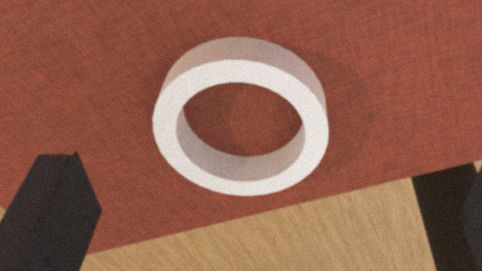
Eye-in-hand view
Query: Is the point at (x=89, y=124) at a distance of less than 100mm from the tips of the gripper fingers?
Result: No.
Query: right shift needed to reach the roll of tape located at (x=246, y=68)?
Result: No.
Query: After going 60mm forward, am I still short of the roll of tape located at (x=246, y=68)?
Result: Yes.
